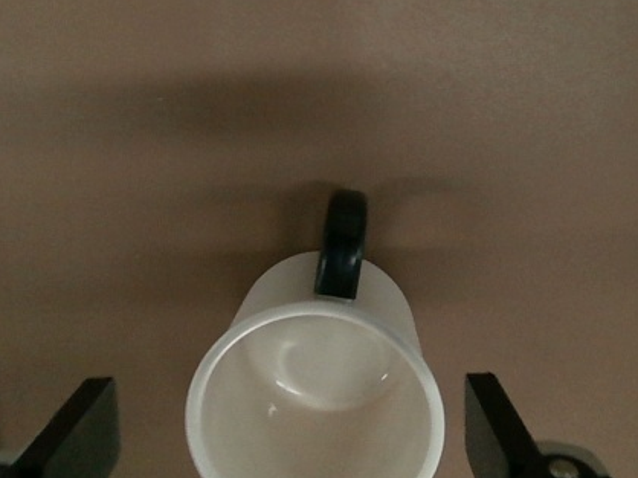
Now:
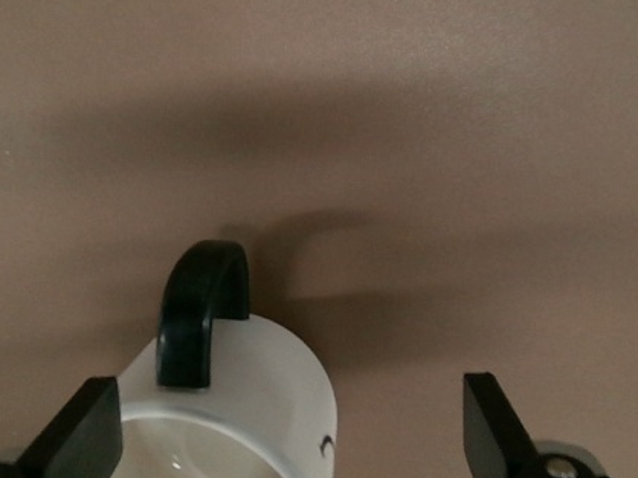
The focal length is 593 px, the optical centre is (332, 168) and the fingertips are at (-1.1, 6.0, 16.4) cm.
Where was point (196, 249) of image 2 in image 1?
[340, 194]
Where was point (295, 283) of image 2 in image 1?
[392, 234]
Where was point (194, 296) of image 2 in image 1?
[347, 231]
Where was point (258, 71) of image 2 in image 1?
[384, 54]
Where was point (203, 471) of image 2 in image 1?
[302, 384]
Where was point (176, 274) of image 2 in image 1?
[331, 210]
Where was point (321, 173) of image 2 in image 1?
[425, 145]
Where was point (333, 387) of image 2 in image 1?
[416, 326]
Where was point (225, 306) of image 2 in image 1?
[362, 243]
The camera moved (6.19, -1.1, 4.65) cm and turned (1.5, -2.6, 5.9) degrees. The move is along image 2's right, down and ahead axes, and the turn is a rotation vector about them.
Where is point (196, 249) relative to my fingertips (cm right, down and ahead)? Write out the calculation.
Same point in image 1: (340, 194)
Lens distortion: small
Corrected for the turn = (340, 194) rotated by (-1.5, 2.6, -5.9) degrees = (370, 207)
Disparity in x = 370 - 196 = 174 px
Pixels from centre = 370 - 332 = 38 px
Depth = (focal length · move right - pixels from centre · move ahead) / disparity = (593 · 6.19 - 38 · 4.65) / 174 = (3670.67 - 176.7) / 174 = 3493.97 / 174 = 20.1 cm
Right of the camera = (x - centre x) · depth / focal length = (196 - 332) · 20.1 / 593 = -4.6 cm
Down from the camera = (y - centre y) · depth / focal length = (249 - 168) · 20.1 / 593 = 2.7 cm
From the fingertips = (right, down, depth) - fingertips = (-4.6, 2.7, 20.1) - (-1.1, 6.0, 16.4) = (-3.5, -3.3, 3.7) cm
Between the fingers? no
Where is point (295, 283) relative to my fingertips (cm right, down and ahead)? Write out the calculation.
Same point in image 1: (392, 234)
Lens distortion: small
Corrected for the turn = (392, 234) rotated by (-1.5, 2.6, -5.9) degrees = (427, 242)
Disparity in x = 427 - 295 = 132 px
Pixels from centre = 427 - 332 = 95 px
Depth = (focal length · move right - pixels from centre · move ahead) / disparity = (593 · 6.19 - 95 · 4.65) / 132 = (3670.67 - 441.75) / 132 = 3228.92 / 132 = 24.5 cm
Right of the camera = (x - centre x) · depth / focal length = (295 - 332) · 24.5 / 593 = -1.5 cm
Down from the camera = (y - centre y) · depth / focal length = (283 - 168) · 24.5 / 593 = 4.8 cm
From the fingertips = (right, down, depth) - fingertips = (-1.5, 4.8, 24.5) - (-1.1, 6.0, 16.4) = (-0.4, -1.2, 8.1) cm
Between the fingers? no
